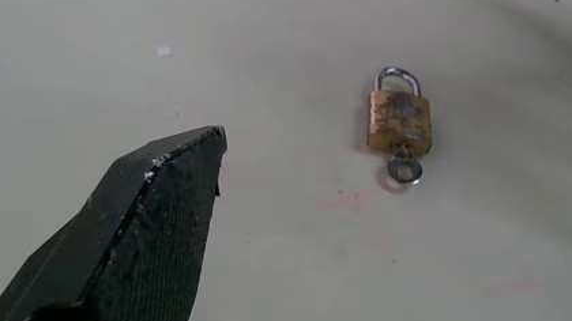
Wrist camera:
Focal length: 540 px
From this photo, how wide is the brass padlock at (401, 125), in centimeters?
2.2cm or so.
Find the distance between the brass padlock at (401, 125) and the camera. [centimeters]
That's 18.7cm.
